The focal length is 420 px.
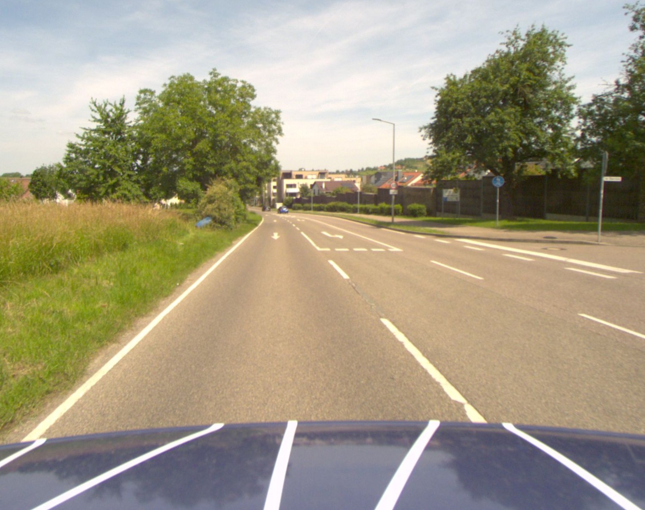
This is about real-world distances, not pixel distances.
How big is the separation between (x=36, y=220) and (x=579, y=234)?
20383mm

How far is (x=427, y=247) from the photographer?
17.0 m

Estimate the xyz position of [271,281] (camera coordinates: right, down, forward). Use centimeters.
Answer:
(-118, 56, 940)

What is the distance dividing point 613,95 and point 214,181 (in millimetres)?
24535

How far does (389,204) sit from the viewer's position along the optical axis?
165 feet

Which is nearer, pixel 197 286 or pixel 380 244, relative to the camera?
pixel 197 286

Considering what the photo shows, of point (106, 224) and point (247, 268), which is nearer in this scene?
point (106, 224)

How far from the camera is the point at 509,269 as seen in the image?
11.6m

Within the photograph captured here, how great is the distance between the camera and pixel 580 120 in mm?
22014

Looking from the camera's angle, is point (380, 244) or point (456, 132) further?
point (456, 132)

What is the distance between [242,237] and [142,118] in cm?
1613

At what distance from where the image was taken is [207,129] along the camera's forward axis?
29.5 metres

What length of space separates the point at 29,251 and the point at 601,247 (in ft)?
59.7

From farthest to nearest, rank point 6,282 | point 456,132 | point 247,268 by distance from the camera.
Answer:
point 456,132 > point 247,268 > point 6,282

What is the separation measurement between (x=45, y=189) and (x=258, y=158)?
16.2 meters

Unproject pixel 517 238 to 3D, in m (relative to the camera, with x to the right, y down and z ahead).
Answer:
(8.52, -0.82, 19.25)

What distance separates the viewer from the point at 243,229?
25713 millimetres

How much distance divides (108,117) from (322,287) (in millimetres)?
26466

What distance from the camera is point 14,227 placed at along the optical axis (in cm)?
695

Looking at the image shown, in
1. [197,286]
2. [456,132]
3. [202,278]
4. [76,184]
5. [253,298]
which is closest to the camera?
[253,298]

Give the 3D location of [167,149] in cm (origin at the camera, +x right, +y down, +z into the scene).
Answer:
(-1082, -730, 2760)

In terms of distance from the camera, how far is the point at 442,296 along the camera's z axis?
7.98 meters

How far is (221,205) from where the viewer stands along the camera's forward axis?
2229 cm
